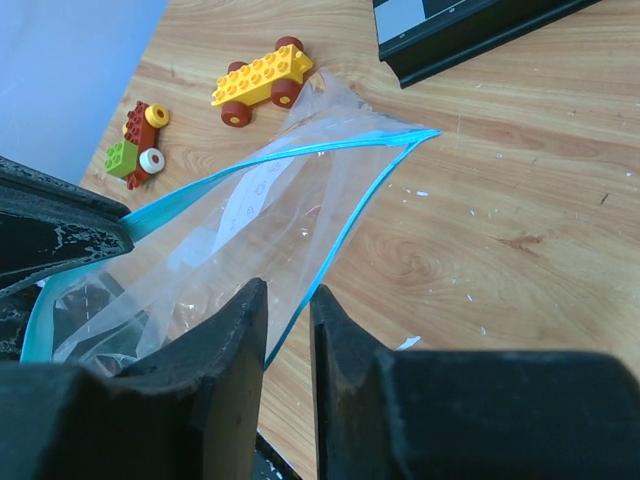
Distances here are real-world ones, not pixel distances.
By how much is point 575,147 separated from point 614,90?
0.038 m

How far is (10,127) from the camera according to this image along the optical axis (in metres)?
0.569

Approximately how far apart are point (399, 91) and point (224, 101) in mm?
179

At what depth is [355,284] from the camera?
12.21 inches

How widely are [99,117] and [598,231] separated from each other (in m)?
0.661

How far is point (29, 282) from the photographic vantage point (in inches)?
5.37

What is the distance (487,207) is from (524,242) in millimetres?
32

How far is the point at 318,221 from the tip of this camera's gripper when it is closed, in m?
0.198

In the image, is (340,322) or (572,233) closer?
(340,322)

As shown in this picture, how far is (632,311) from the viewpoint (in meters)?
0.217

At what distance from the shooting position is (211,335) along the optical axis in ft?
0.306

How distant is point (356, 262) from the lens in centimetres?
31.4

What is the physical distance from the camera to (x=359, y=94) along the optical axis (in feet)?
1.174

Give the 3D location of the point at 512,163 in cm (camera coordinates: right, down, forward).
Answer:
(12.0, -4.8, 27.0)

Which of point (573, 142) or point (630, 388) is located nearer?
point (630, 388)

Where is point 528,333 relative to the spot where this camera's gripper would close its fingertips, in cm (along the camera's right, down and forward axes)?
(12.6, 3.4, 9.0)

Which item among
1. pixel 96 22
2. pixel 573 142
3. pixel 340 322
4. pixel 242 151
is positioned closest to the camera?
pixel 340 322

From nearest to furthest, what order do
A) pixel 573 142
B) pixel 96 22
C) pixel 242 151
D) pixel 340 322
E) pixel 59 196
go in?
pixel 340 322 → pixel 59 196 → pixel 573 142 → pixel 242 151 → pixel 96 22

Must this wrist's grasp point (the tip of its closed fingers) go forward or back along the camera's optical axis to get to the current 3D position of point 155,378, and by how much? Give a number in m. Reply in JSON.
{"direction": "back", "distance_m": 0.082}

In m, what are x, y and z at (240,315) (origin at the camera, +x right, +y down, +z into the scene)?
(-0.020, 0.019, 0.106)

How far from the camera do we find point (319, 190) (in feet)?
1.153

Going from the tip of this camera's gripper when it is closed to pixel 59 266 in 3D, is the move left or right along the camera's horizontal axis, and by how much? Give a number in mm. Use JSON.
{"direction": "left", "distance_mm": 73}

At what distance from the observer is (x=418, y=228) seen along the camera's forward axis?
0.294 m

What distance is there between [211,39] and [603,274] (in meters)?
0.484

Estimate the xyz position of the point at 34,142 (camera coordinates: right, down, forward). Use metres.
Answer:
(-0.410, -0.140, 0.595)

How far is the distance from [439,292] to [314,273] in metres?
0.099

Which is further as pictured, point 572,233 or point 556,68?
point 556,68
